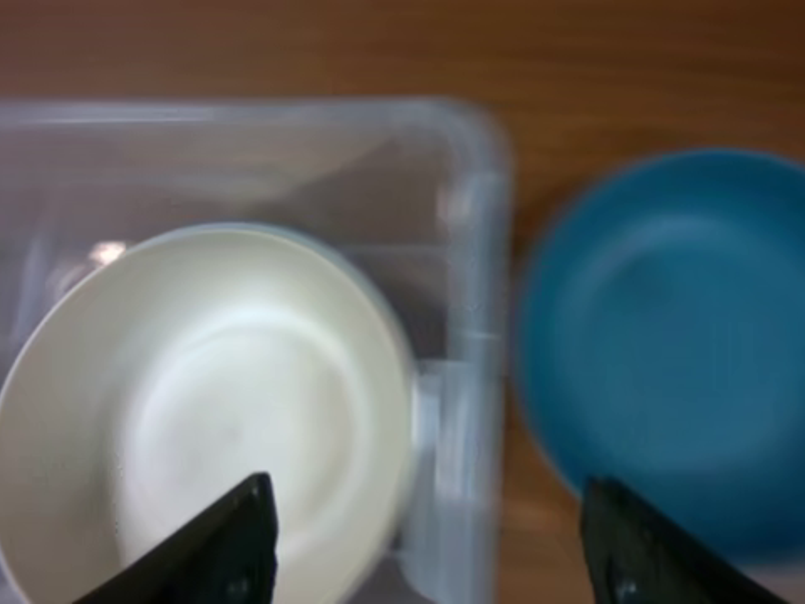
Operator: Is the blue bowl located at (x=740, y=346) on the gripper's right or left side?
Robot: Right
Operator: Is the container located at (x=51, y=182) on the gripper's right or left side?
Robot: Left
Operator: Depth to the blue bowl, please. Use millimeters.
Robot: Approx. 307 mm
Operator: Compute the up-down displacement of the container from the gripper's pointing axis in the gripper's own frame. Use millimeters.
Robot: Up by 12 mm
